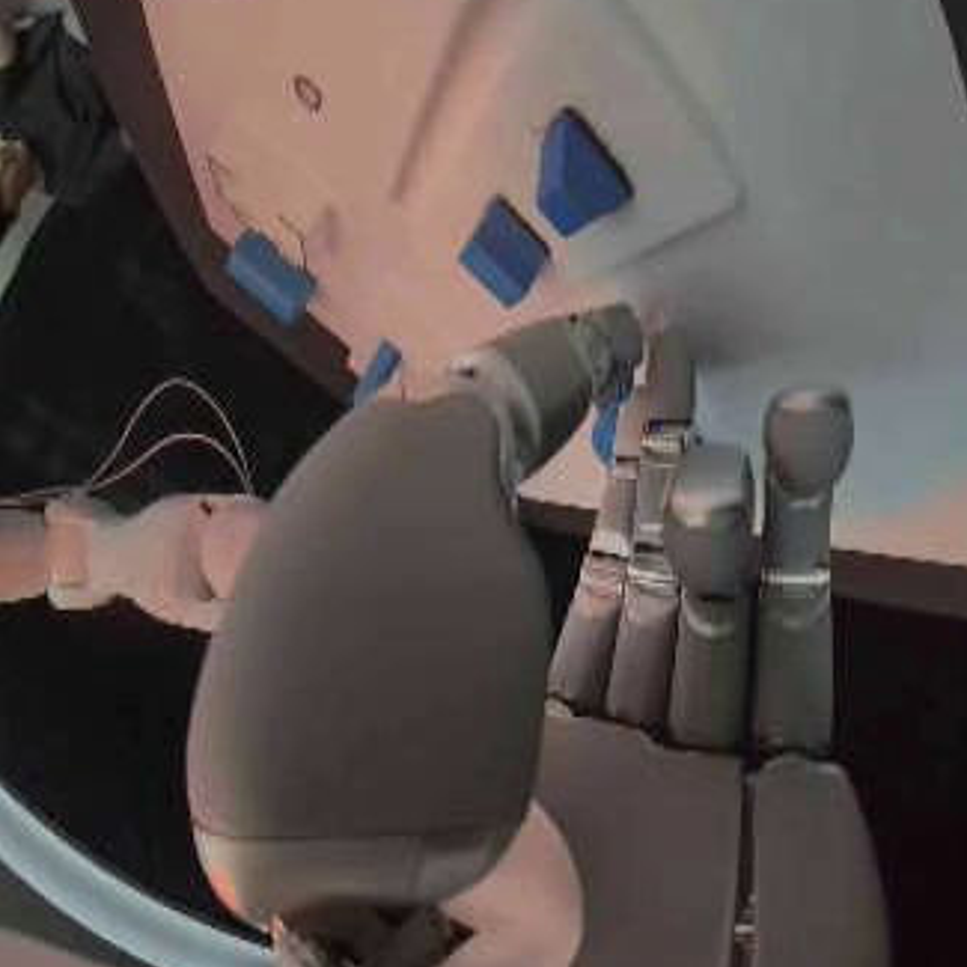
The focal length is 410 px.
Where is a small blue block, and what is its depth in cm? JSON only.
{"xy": [581, 182], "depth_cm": 8.0}
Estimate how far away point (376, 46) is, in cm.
8.2
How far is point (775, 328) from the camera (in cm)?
10.3
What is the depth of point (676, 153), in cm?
7.5
